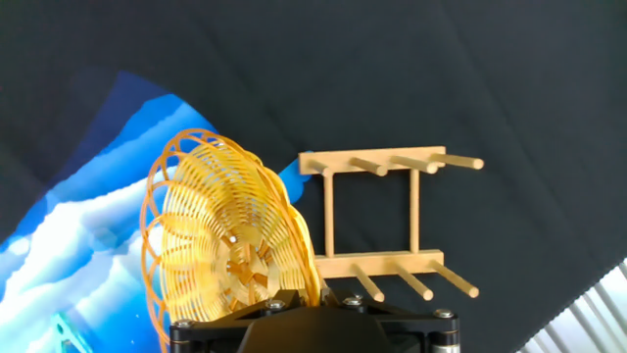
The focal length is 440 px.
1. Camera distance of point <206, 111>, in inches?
17.4 inches.
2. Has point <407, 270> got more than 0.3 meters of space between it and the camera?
Yes.
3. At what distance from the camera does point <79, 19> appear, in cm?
41.2 centimeters.
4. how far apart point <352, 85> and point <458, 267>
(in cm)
23.8 centimeters.
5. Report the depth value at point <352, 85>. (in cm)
46.1 centimeters.
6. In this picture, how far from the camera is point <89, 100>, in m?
0.424 meters.
